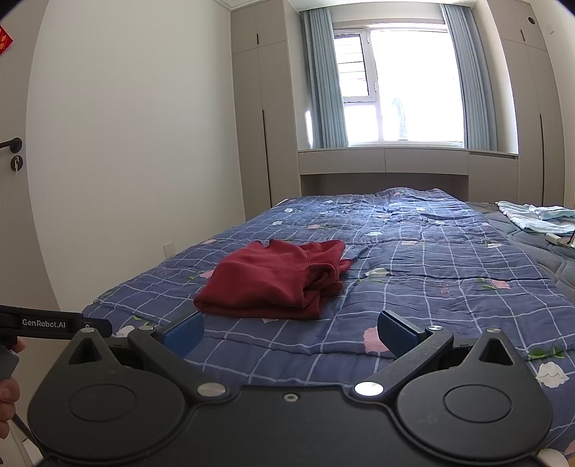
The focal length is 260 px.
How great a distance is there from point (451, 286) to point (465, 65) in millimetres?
2521

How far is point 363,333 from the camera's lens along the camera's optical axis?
0.31 metres

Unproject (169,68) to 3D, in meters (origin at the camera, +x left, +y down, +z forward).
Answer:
(0.803, -1.179, 1.348)

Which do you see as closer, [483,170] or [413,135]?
[483,170]

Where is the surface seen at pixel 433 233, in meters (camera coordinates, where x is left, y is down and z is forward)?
(-0.412, -0.038, 0.696)

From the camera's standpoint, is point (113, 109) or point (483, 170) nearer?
point (113, 109)

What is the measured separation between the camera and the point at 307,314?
1.227ft

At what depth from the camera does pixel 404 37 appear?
6.223 feet

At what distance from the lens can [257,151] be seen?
7.139 feet

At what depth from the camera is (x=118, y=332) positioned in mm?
372

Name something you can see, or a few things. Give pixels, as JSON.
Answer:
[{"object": "door handle", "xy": [11, 144]}, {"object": "window", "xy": [399, 90]}]

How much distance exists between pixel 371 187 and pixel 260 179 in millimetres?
943

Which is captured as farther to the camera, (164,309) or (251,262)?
(251,262)

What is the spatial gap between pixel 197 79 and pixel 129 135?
30.78 inches

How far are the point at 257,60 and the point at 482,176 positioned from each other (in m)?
2.07

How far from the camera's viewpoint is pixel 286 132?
2045mm

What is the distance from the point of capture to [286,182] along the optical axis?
2.18 m

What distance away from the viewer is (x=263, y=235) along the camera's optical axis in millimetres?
852
